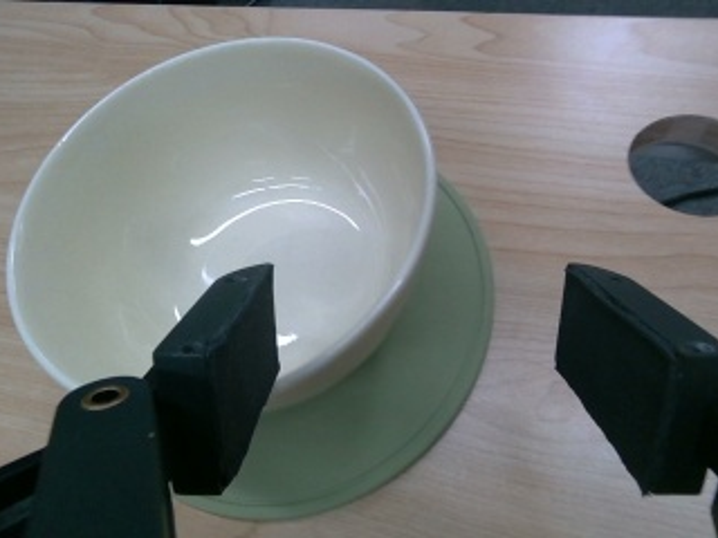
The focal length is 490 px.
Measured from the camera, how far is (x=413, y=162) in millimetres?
144

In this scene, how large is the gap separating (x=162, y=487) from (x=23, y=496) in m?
0.025

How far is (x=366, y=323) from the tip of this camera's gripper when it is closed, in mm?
16

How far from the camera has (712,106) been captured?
0.196m

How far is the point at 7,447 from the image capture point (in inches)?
7.51

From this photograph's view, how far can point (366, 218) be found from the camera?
0.609ft

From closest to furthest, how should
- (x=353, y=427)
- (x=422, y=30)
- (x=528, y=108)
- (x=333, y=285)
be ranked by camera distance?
1. (x=353, y=427)
2. (x=333, y=285)
3. (x=528, y=108)
4. (x=422, y=30)

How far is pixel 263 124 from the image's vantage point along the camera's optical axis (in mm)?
180

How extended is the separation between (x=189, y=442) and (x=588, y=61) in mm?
231

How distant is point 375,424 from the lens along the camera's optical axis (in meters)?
0.162

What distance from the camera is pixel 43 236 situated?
0.481 ft

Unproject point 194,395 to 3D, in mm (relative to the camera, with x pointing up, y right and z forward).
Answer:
(-18, -23, 69)

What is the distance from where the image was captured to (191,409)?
0.069 metres

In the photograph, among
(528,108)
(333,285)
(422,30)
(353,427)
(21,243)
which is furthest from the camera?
(422,30)

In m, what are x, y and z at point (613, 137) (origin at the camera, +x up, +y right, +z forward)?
(0.055, 0.106, 0.198)

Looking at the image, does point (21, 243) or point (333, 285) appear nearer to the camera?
point (21, 243)

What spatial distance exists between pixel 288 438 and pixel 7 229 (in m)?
0.182

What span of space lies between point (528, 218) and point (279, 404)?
124 millimetres

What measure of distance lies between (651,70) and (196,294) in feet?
0.709

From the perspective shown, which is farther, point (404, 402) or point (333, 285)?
point (333, 285)

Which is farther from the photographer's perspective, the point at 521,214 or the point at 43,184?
the point at 521,214

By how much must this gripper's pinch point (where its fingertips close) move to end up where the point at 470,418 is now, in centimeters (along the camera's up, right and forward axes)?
(-4.3, 2.4, 4.9)

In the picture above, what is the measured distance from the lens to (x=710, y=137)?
0.622 feet

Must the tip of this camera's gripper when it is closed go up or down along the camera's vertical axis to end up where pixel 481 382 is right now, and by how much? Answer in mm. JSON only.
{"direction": "down", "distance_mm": 32}

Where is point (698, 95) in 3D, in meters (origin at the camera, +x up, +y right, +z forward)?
(0.074, 0.144, 0.199)

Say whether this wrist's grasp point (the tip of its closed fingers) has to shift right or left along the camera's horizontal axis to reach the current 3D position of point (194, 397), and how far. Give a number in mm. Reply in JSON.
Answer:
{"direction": "left", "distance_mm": 36}

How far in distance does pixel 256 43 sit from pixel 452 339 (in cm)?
11.9
